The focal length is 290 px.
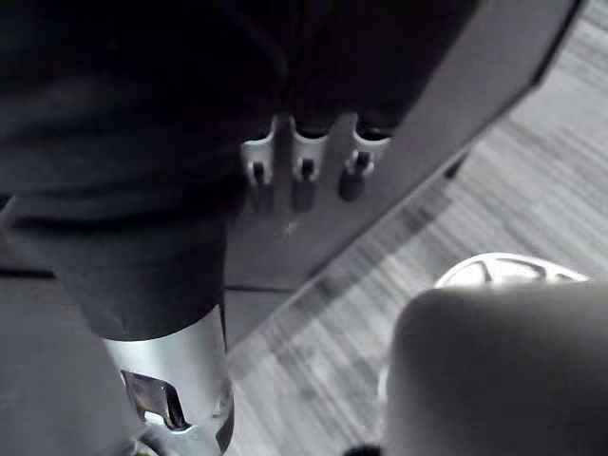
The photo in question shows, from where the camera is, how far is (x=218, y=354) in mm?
103

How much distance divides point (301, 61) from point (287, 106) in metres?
0.013

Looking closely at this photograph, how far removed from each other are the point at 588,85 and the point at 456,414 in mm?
697

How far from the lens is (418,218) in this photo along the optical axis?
0.595 m

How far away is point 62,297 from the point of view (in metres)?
0.149

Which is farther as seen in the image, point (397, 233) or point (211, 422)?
point (397, 233)

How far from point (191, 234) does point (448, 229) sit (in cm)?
59.4

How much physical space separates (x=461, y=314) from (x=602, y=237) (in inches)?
20.31

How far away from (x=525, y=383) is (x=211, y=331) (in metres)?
0.117

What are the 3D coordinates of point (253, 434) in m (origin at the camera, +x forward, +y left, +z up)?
(0.686, 0.104, -0.473)

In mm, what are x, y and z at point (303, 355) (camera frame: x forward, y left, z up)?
(659, -16, -272)

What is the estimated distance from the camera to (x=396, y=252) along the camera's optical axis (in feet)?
1.977

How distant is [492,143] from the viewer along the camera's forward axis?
21.80 inches

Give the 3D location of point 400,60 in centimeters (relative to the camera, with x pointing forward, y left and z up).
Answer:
(6.4, -2.3, 3.9)

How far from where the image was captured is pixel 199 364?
3.82 inches

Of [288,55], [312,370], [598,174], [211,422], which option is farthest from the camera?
[312,370]

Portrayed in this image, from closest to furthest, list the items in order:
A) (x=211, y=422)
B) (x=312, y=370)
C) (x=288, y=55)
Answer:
(x=288, y=55)
(x=211, y=422)
(x=312, y=370)

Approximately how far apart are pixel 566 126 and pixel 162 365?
2.348 feet

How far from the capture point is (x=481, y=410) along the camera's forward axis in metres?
0.108

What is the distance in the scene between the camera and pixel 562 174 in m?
0.501

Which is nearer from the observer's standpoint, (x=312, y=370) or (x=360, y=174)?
(x=360, y=174)

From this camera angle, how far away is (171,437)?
0.346ft

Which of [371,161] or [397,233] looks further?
[397,233]
